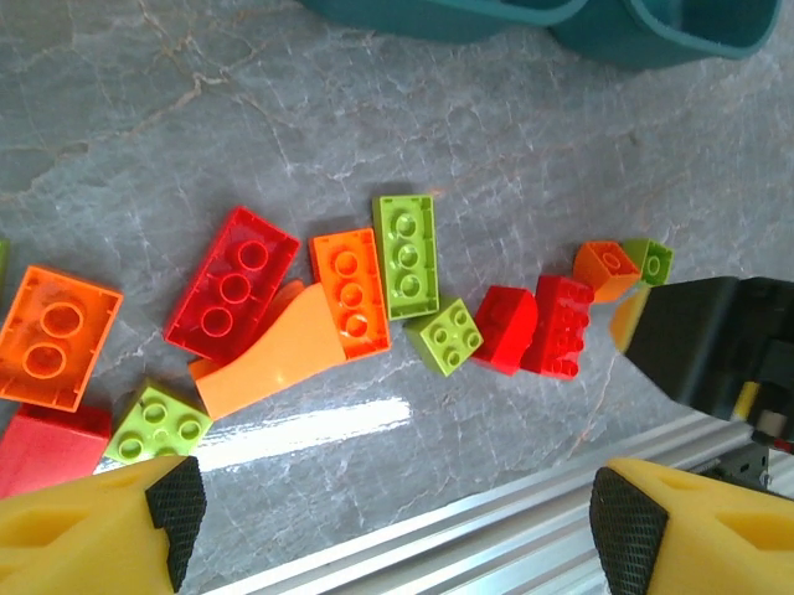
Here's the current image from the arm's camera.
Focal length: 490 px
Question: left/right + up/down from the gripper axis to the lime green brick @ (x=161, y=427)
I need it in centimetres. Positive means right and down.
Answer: (-9.8, 6.4)

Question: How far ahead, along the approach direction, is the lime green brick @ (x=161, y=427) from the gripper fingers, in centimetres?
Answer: 8.7

